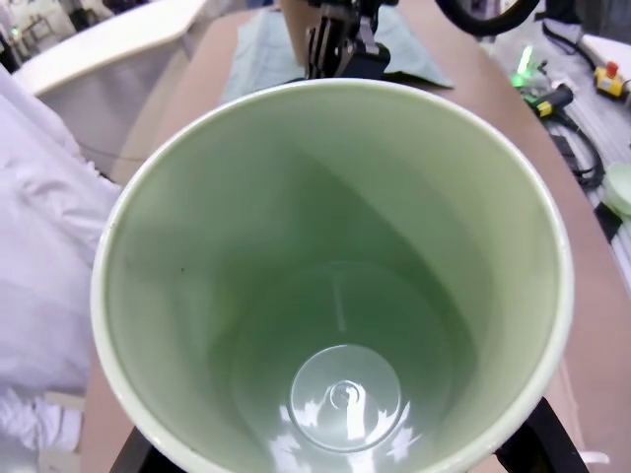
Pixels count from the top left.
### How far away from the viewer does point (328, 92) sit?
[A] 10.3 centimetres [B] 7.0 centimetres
A

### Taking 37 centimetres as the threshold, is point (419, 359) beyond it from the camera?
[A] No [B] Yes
A

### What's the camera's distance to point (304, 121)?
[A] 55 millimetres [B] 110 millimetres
B

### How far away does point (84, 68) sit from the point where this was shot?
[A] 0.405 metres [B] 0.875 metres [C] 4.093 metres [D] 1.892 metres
B

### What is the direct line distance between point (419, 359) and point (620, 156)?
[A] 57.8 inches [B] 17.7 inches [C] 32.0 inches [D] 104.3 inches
C

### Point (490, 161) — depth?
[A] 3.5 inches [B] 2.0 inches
A

